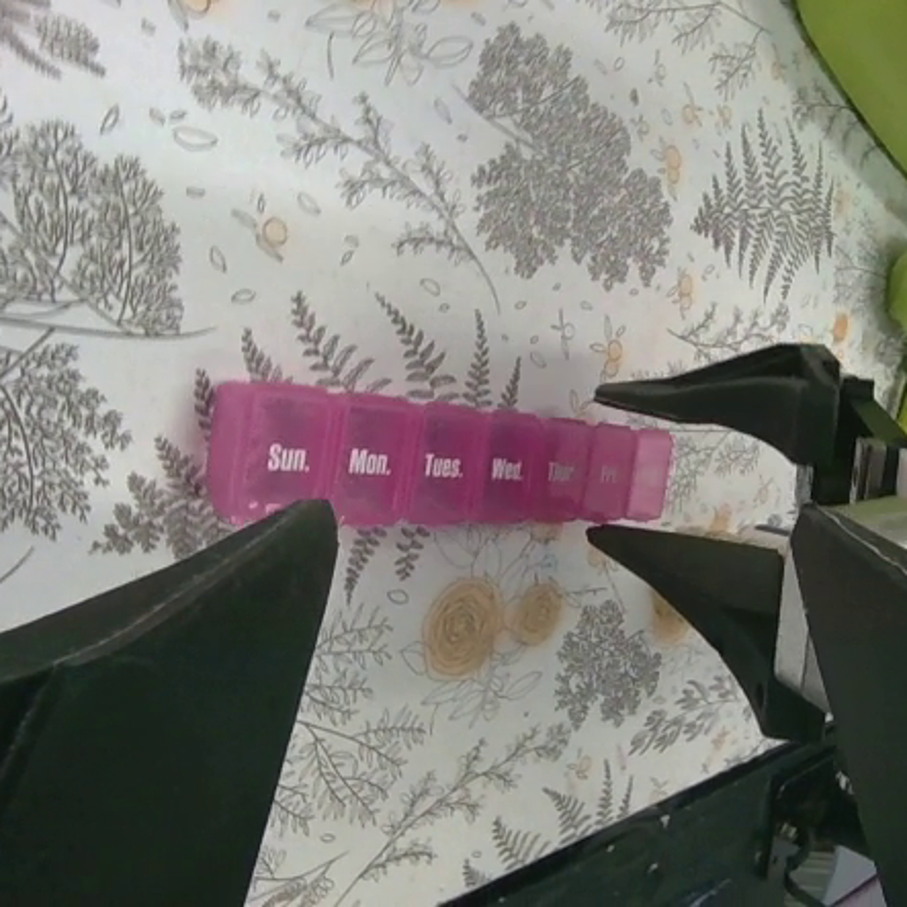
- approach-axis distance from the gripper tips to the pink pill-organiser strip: 0.067 meters.
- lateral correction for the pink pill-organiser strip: Left 0.053 meters.
